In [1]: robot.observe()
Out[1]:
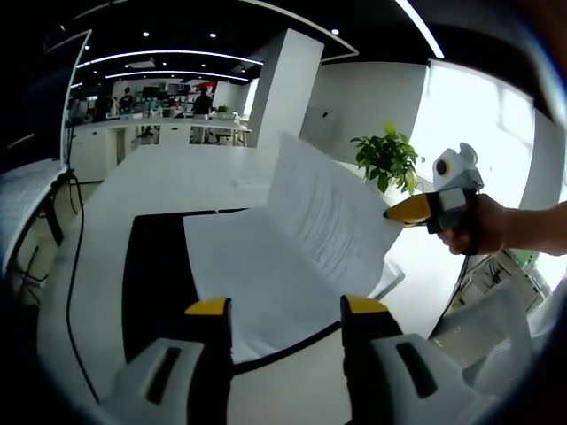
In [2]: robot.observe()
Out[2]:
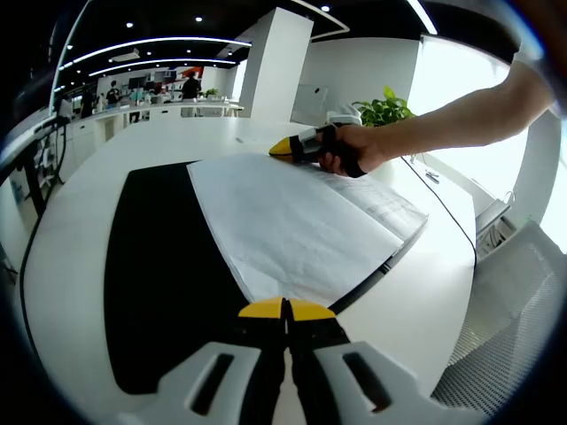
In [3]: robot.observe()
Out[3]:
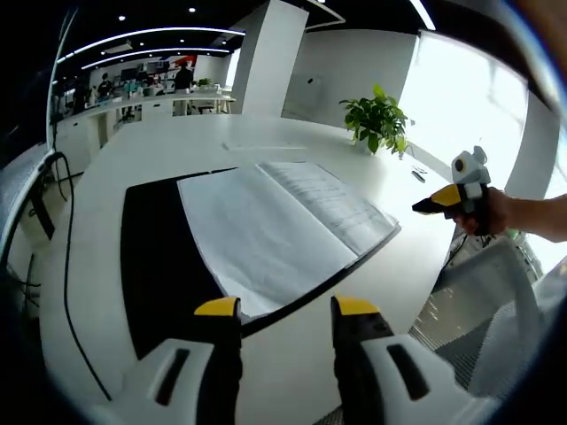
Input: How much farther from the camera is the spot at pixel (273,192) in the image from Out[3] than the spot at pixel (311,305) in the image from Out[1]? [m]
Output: 0.11 m
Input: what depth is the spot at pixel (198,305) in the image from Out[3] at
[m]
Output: roughly 0.16 m
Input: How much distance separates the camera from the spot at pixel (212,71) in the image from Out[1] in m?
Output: roughly 4.76 m
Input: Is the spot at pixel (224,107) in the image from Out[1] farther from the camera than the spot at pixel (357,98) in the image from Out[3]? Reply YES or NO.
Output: YES
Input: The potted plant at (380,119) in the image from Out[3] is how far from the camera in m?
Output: roughly 0.73 m
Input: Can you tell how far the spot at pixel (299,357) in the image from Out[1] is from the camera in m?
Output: roughly 0.17 m
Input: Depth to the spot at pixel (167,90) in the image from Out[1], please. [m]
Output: roughly 3.27 m
